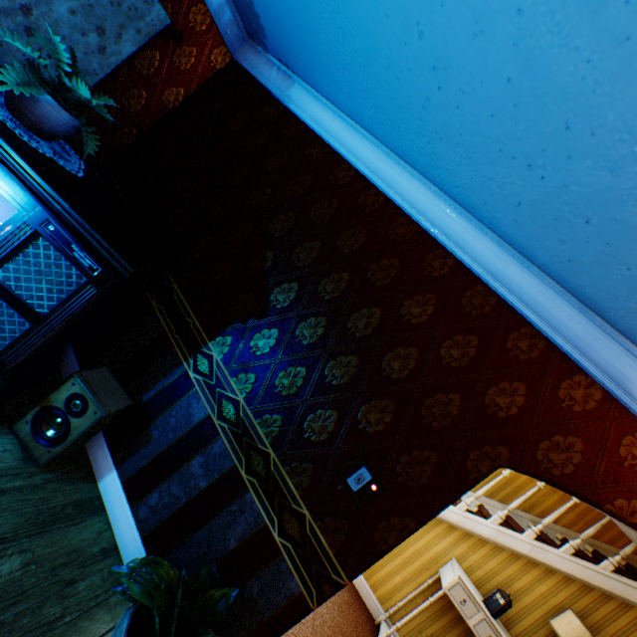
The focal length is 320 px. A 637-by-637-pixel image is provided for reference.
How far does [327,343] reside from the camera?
7.17 ft

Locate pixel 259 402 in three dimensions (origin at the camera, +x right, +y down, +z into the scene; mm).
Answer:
(-408, 580, 2195)

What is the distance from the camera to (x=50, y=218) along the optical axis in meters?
1.70

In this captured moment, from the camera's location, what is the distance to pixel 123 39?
2.68m

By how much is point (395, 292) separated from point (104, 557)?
2553 mm

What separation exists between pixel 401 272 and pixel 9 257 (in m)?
2.30

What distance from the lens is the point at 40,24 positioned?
236 cm

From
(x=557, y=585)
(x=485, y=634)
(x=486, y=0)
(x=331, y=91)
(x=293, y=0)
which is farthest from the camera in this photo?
(x=557, y=585)

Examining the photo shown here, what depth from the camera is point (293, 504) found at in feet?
6.41

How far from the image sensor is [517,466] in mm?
1711

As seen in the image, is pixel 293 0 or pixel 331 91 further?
pixel 331 91

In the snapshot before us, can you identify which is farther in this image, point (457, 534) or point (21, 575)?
point (457, 534)

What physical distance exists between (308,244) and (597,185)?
5.54 feet

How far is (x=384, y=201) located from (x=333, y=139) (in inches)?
29.2

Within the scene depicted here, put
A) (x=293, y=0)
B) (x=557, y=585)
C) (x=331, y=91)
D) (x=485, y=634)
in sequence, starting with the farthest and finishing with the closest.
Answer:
(x=557, y=585), (x=485, y=634), (x=331, y=91), (x=293, y=0)

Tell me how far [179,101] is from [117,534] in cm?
395

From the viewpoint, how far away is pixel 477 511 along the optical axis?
542 centimetres

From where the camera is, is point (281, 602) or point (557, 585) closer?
point (281, 602)

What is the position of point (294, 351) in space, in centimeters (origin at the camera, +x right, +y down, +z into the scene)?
(-17, 23, 223)

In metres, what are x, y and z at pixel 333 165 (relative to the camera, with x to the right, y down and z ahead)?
(0.13, -1.25, 2.61)

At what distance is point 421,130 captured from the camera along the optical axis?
1.89 meters

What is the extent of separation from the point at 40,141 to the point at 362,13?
1947 mm

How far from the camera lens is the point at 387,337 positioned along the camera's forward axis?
2090mm
